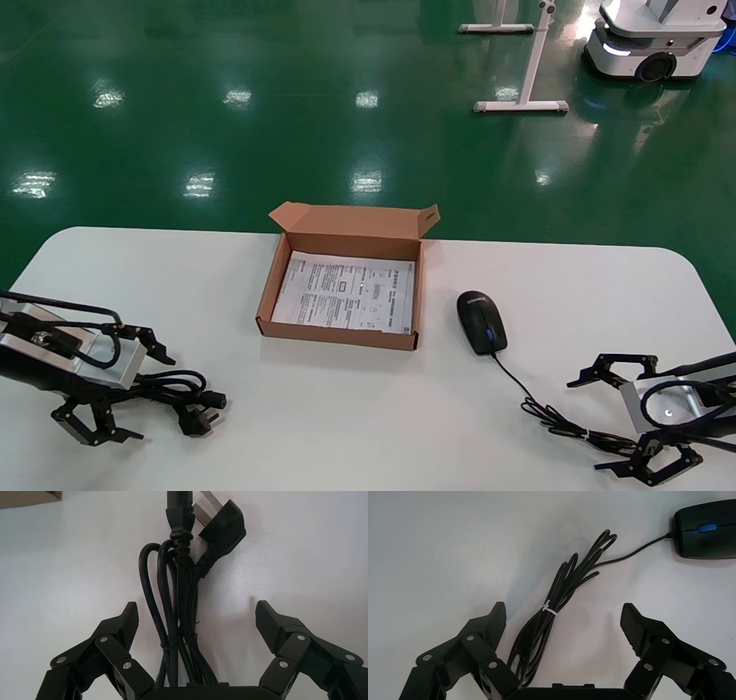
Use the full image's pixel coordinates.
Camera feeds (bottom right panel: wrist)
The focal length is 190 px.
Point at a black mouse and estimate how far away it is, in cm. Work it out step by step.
Position in the image: (703, 530)
Endpoints: (704, 503), (704, 559)
Span in pixels = 559 - 503 = 56 px
Physical span ≈ 5.3 cm
Depth = focal length · physical span / span in pixels = 190 · 5.3 / 56 = 18.0 cm
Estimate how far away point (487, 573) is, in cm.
16.8
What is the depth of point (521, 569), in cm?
17.1
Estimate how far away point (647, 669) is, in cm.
8.1
